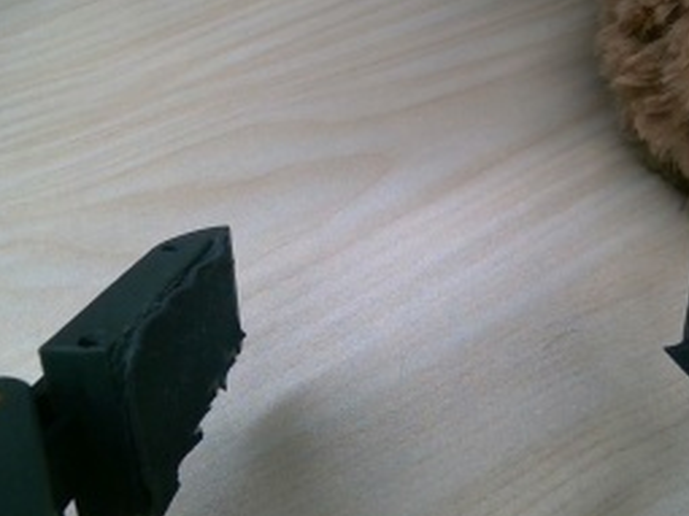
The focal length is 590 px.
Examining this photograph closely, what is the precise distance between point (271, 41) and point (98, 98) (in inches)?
1.99

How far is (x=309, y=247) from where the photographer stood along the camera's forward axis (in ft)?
0.44

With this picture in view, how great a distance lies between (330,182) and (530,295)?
55mm

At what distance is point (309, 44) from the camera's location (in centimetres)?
17.2

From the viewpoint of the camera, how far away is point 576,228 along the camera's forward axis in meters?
0.13

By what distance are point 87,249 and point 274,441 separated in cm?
6.4

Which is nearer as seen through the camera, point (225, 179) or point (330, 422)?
point (330, 422)

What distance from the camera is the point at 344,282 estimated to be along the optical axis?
12.8 cm

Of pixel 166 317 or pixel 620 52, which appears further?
pixel 620 52

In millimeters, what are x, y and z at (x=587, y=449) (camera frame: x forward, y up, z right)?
(103, -35, 44)

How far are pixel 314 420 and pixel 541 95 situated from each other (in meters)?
0.10

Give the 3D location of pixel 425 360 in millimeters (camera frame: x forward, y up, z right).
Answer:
(116, -20, 16)

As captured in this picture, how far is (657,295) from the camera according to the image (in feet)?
0.38

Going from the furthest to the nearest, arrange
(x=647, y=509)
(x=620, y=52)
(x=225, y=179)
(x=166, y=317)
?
1. (x=225, y=179)
2. (x=620, y=52)
3. (x=647, y=509)
4. (x=166, y=317)

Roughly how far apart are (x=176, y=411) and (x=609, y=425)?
0.08 m

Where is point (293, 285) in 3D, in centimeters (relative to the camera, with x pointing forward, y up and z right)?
(12.9, -0.6, -1.1)

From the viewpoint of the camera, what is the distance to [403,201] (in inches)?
5.41

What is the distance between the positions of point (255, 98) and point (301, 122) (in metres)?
0.02

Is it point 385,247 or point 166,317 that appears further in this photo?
point 385,247

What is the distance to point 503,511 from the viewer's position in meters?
0.10

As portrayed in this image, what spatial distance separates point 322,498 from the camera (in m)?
0.10

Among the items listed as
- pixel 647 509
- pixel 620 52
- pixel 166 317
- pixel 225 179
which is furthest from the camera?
pixel 225 179

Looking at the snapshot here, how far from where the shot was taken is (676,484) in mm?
98
